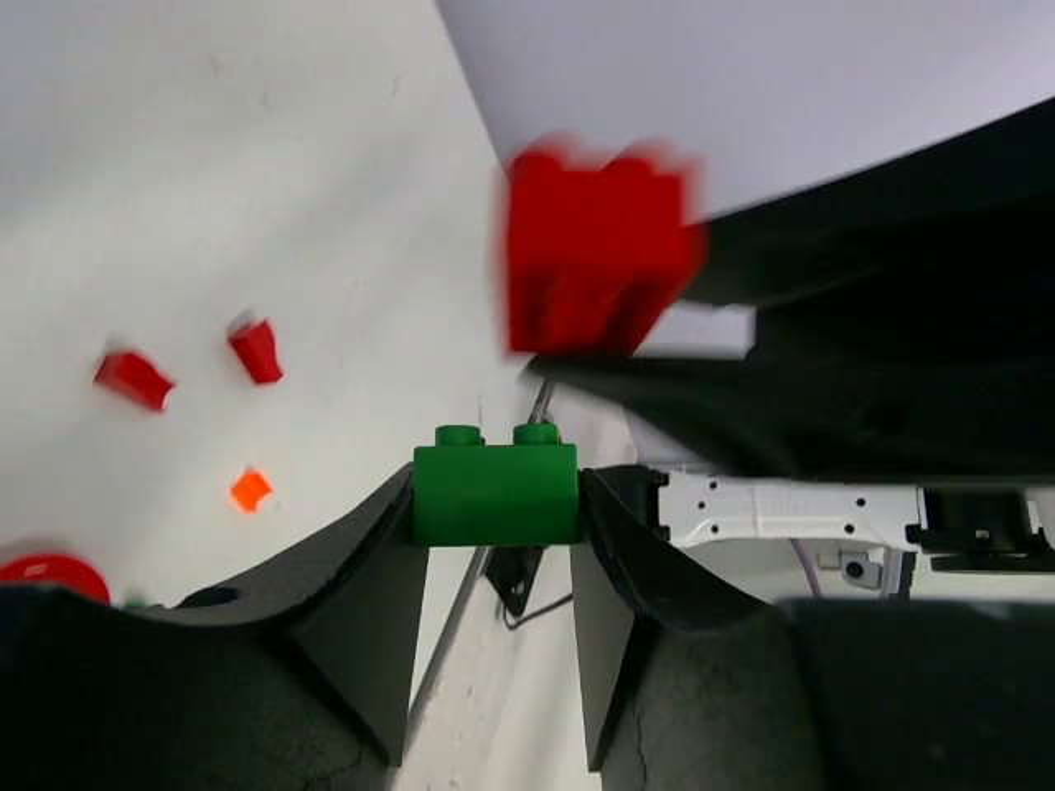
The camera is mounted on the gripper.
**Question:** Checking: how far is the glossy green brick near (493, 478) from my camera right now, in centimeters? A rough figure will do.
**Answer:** 12 centimeters

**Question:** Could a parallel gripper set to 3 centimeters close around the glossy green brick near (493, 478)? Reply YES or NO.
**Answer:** YES

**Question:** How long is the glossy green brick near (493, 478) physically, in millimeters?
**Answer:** 32 millimeters

